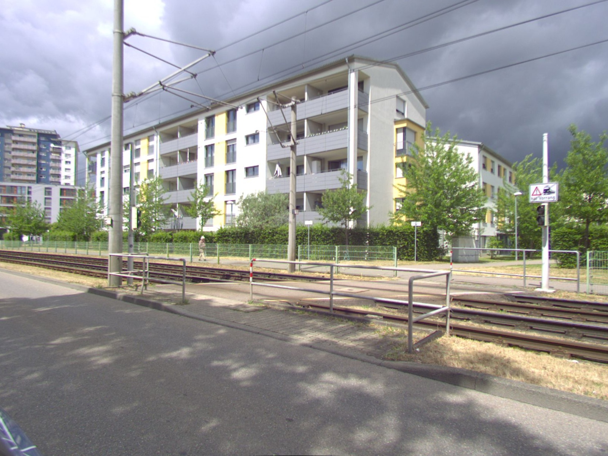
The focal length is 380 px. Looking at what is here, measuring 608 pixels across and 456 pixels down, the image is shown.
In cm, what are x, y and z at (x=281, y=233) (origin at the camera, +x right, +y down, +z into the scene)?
(-142, 32, 2422)

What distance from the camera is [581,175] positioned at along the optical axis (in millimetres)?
17170

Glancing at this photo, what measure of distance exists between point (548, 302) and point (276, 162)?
24.1 metres

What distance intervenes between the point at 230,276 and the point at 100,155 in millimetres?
46317

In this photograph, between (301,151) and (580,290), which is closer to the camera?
(580,290)

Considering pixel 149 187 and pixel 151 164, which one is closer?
pixel 149 187

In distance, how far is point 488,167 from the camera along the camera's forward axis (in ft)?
135

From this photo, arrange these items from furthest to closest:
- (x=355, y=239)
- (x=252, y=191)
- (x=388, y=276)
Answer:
(x=252, y=191) > (x=355, y=239) > (x=388, y=276)

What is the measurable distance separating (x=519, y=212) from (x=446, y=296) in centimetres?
2730

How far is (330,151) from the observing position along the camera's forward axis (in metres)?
27.2

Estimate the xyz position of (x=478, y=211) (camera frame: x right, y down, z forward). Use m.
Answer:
(10.53, -1.00, 23.10)

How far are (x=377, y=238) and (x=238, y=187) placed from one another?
15.2 m

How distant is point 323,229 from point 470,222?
9130 mm

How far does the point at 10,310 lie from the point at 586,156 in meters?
22.0

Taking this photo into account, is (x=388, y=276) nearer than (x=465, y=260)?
Yes

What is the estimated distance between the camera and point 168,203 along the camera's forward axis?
1615 inches

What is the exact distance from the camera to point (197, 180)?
123 ft

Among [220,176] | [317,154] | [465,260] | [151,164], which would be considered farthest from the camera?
[151,164]

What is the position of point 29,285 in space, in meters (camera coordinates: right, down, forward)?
(-8.72, 1.76, 11.92)

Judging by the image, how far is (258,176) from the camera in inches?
1256

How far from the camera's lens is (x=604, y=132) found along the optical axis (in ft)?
55.4

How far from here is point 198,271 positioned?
1821 centimetres

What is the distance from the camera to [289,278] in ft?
47.6
